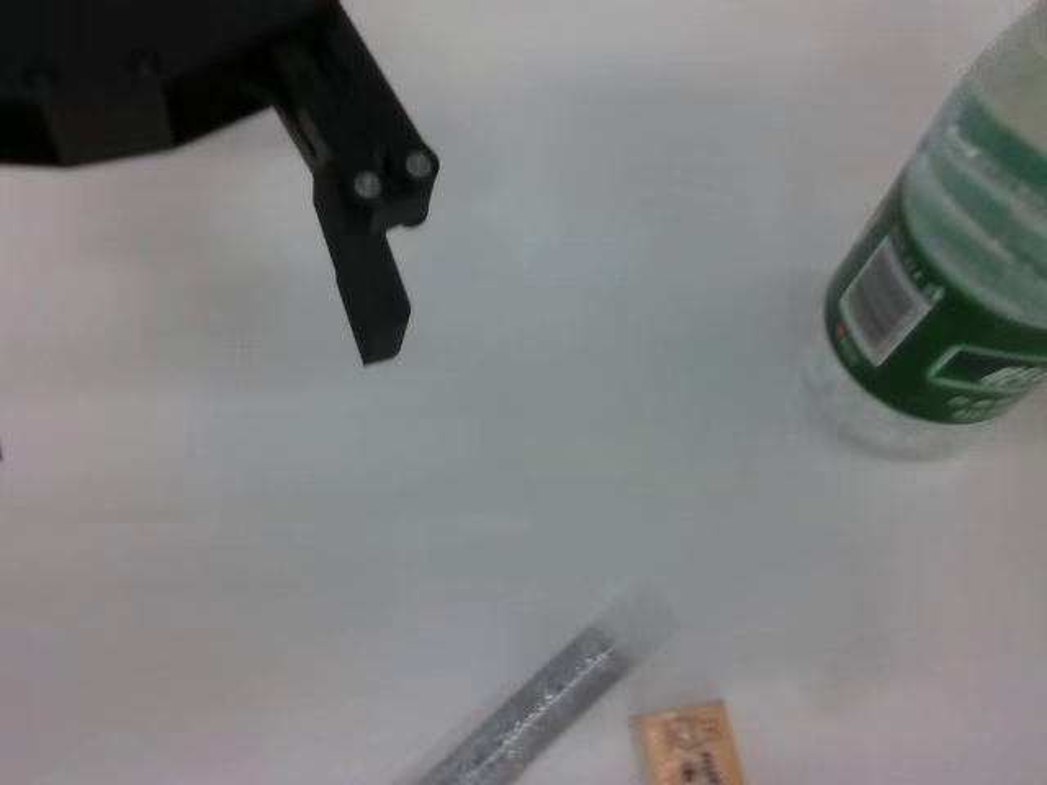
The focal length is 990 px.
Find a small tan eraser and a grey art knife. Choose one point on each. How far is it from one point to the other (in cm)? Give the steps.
Small tan eraser: pixel (689, 748), depth: about 24.0 cm
Grey art knife: pixel (547, 704), depth: about 23.9 cm
Gap in the image plane: about 3.6 cm
Depth gap = 24.0 - 23.9 = 0.1 cm
Total distance = sqrt(gap in the image plane^2 + depth gap^2) = sqrt(3.6^2 + 0.1^2) = 3.6 cm
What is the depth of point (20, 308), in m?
0.28
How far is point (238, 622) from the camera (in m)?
0.25
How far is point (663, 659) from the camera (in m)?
0.25
